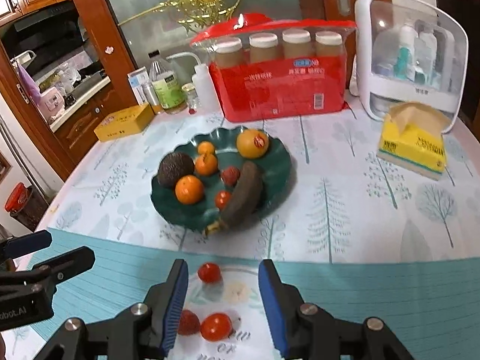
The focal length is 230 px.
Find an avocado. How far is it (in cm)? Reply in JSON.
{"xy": [177, 165], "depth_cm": 37.2}
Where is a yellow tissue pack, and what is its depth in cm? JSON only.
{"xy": [412, 143], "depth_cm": 27.4}
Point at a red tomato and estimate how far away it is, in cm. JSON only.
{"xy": [216, 327], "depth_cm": 22.2}
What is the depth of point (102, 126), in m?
0.623
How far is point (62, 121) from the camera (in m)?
1.125
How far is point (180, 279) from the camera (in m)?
0.105
